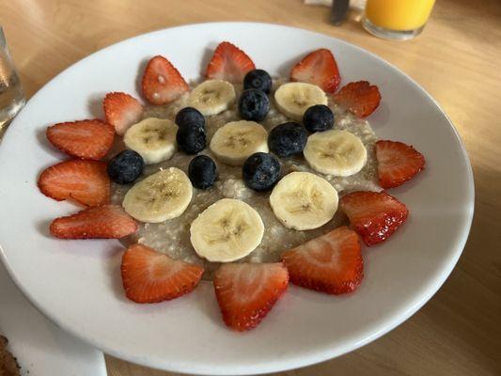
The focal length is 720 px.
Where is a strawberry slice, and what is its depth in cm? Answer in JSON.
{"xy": [95, 224], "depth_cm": 31.6}
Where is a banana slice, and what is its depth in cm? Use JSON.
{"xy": [227, 230], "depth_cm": 31.7}
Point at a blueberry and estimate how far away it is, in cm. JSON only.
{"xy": [288, 139], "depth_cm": 34.7}
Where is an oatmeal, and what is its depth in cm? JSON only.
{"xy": [238, 189], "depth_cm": 33.7}
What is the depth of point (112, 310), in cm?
29.0
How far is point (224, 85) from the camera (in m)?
0.39
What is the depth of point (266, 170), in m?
0.33
